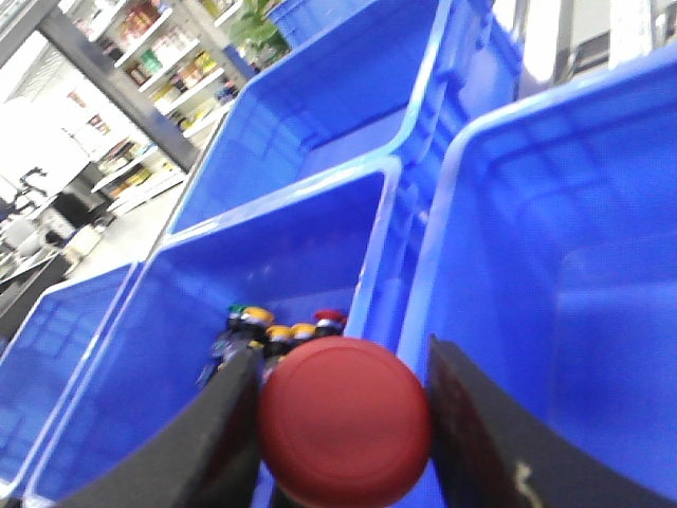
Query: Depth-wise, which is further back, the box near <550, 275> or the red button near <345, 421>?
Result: the box
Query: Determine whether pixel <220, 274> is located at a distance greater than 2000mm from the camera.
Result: no
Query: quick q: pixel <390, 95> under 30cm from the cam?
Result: no
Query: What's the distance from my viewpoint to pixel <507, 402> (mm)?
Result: 87mm
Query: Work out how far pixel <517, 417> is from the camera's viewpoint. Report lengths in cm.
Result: 8.2cm
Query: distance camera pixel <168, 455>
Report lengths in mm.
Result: 74mm
